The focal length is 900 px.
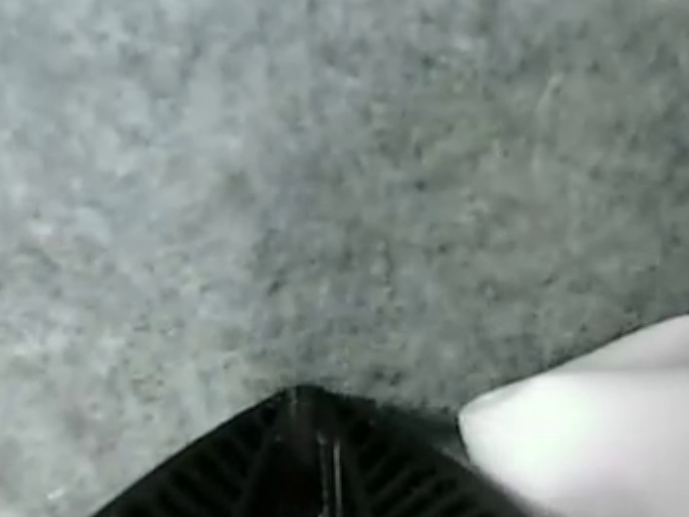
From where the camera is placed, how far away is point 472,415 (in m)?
0.117

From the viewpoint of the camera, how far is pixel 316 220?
0.108 meters

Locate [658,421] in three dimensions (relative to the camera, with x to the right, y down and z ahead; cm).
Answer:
(4.0, 2.1, 11.4)

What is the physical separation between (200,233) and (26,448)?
39 mm

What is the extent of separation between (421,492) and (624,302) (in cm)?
3.5

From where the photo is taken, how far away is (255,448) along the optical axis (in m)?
0.110

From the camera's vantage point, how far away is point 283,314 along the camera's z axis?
113 mm

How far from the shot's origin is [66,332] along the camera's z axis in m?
0.114

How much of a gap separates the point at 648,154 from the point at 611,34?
0.049 ft

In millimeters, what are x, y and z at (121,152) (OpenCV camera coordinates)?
(-26, -12, 105)

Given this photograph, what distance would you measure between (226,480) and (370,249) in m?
0.032

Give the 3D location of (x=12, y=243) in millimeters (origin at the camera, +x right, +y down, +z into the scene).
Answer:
(-40, -2, 109)

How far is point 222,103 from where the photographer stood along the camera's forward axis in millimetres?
103

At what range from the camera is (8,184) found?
0.350 feet

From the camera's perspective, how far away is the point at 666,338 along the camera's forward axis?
0.371 feet

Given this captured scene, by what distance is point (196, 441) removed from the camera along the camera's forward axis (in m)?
0.110
